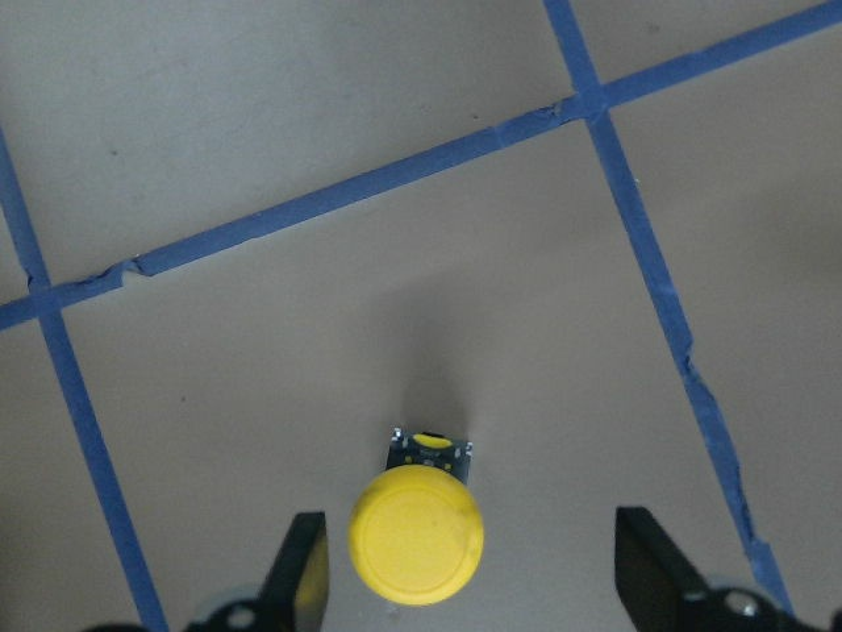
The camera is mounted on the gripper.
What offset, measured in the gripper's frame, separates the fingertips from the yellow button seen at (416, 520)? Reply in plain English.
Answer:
Along the gripper's own axes, the yellow button seen at (416, 520) is offset from the fingertips by 1.4 cm left, 0.0 cm up and 0.9 cm forward.
